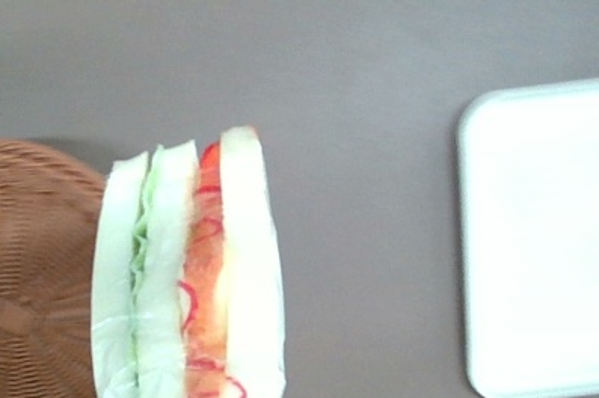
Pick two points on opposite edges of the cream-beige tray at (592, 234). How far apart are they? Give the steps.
Physical span ≈ 27.1 cm
Edges: (583, 81), (596, 394)
Span in pixels = √((596 − 583)² + (394 − 81)²) = 313 px
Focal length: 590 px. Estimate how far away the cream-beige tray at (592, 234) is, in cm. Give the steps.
Distance = focal length × physical span / span in pixels = 590 × 27.1 / 313 = 51.1 cm
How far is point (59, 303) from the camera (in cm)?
49.1
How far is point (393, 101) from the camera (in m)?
0.470
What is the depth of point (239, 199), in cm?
16.1
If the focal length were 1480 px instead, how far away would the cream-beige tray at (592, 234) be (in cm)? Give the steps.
Distance = focal length × physical span / span in pixels = 1480 × 27.1 / 313 = 128.1 cm
